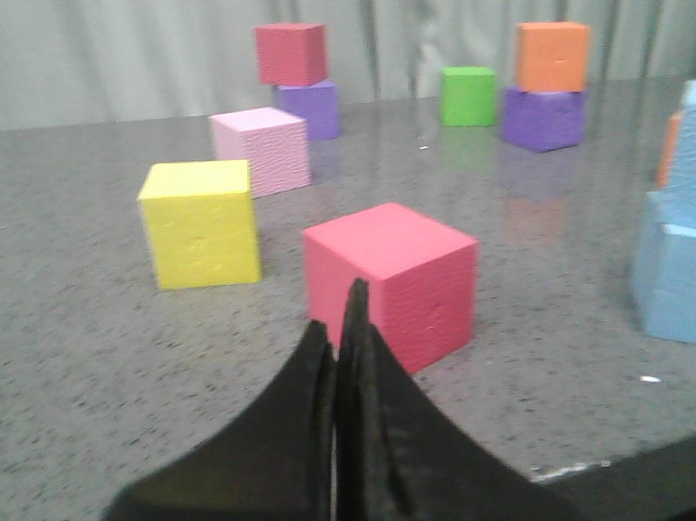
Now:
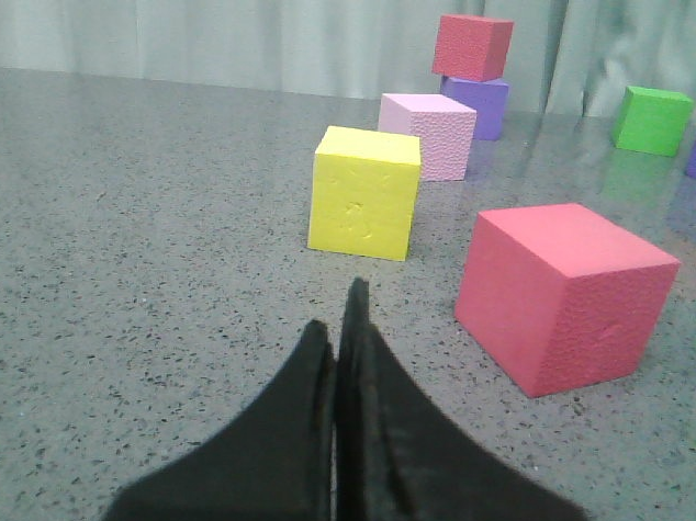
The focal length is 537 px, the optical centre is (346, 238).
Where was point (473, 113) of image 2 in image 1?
[302, 122]
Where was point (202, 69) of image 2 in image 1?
[20, 112]
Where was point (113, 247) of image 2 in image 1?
out of view
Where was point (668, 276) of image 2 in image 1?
[470, 256]
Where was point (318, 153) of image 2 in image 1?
[143, 198]
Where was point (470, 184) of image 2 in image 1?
[316, 188]
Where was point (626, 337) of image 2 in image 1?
[450, 312]
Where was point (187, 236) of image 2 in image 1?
[26, 306]
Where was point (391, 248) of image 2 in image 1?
[243, 272]
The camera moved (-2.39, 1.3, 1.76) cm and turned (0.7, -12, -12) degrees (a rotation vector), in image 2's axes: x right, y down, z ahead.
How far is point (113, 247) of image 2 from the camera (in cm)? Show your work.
Match in image 1: out of view, so can't triangulate
Estimated depth ~ 30.8 cm
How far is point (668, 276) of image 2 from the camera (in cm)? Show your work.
Match in image 1: (470, 256)
Lens distortion: small
Corrected for the turn = (470, 256) rotated by (-0.7, 12, 12) degrees = (588, 304)
Shift in x = 588 - 668 = -80 px
Pixels from centre = 588 - 346 = 242 px
Depth = (focal length * move right - pixels from centre * move ahead) / shift = (537 * (-2.39) - 242 * 1.76) / (-80) = (-1283.43 - 425.92) / (-80) = -1709.35 / (-80) = 21.4 cm
